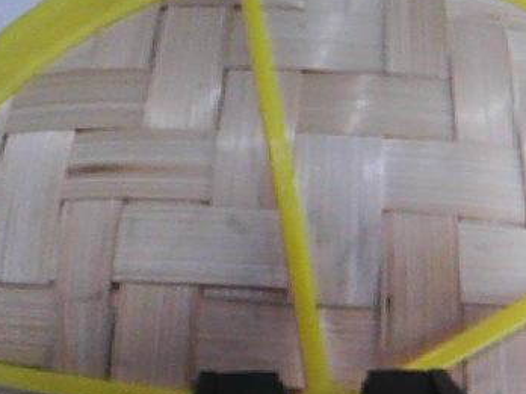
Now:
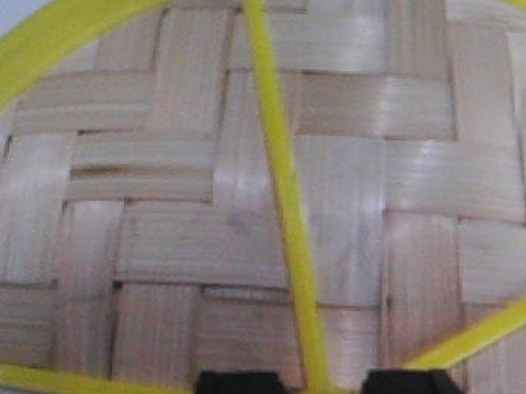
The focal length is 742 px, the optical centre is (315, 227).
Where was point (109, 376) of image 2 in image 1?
moved
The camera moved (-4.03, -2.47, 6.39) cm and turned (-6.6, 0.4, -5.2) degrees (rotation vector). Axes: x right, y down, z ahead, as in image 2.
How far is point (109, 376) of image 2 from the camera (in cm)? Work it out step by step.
In image 1: it moved, so can't triangulate
Estimated depth ~ 14.0 cm
